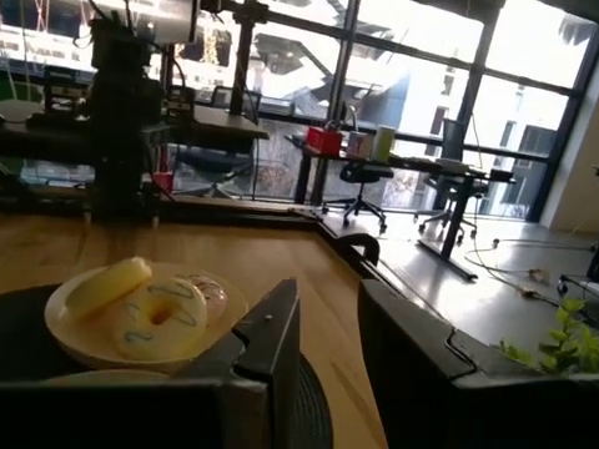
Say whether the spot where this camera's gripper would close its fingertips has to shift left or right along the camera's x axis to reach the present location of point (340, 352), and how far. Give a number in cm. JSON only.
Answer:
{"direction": "right", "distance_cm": 3.5}

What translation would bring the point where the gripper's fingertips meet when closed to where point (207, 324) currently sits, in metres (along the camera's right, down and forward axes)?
(-0.104, 0.084, 0.303)

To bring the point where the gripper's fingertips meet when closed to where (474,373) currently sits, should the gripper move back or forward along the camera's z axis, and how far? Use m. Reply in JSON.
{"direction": "back", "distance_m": 0.050}

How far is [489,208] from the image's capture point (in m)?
4.866

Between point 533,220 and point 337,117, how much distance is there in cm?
303.0

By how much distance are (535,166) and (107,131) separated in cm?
526.0

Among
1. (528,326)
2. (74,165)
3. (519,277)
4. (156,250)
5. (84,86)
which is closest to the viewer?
(84,86)

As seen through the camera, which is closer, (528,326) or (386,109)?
(528,326)

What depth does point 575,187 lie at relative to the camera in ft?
15.548

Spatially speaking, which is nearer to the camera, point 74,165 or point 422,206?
point 74,165

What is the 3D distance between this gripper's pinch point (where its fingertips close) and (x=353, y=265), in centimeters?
58.5

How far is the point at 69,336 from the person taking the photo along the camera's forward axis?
0.364 meters

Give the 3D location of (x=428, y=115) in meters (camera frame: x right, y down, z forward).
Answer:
(1.341, -1.135, 4.198)

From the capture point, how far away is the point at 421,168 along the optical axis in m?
2.861

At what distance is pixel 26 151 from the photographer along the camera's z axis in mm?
956

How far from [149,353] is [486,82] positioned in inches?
187.28

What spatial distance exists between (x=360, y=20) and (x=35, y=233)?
3722 mm

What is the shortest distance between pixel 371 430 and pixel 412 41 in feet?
13.617

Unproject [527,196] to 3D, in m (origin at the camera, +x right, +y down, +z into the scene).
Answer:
(2.784, -0.344, 4.930)

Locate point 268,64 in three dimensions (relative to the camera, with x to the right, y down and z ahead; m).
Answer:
(-0.269, -1.404, 3.526)

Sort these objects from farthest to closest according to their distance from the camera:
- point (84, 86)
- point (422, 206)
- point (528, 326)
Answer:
point (422, 206) > point (528, 326) > point (84, 86)

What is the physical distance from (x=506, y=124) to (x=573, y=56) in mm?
1017

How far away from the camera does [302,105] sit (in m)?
3.716

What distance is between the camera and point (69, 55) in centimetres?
309.7

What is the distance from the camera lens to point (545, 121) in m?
4.670

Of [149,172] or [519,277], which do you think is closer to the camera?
[149,172]

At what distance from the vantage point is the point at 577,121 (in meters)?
4.632
